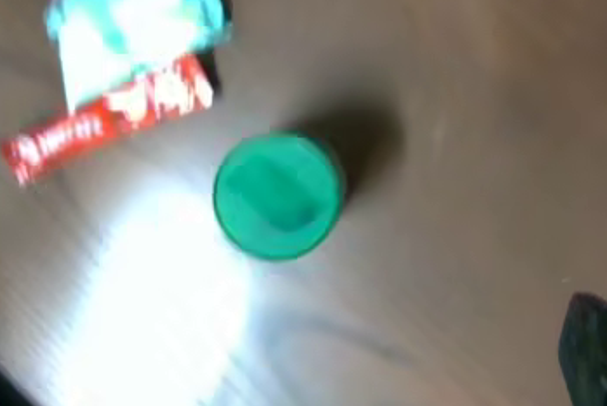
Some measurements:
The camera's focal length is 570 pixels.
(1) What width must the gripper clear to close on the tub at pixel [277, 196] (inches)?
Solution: around 2.6 in
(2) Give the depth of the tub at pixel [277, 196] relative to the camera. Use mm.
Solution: around 285 mm
